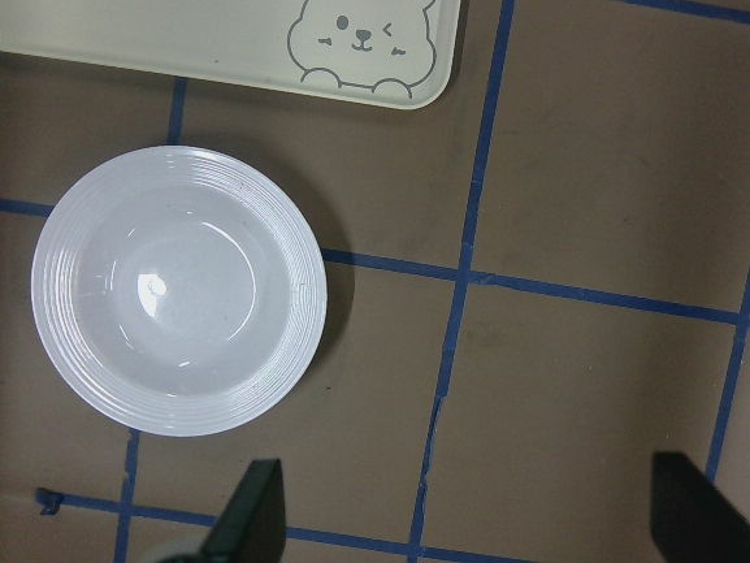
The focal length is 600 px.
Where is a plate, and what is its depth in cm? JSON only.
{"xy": [180, 282], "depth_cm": 48.2}
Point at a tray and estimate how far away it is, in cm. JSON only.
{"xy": [351, 20], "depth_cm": 47.0}
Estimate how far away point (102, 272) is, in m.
0.469
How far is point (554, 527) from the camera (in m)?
0.515
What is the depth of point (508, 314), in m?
0.497
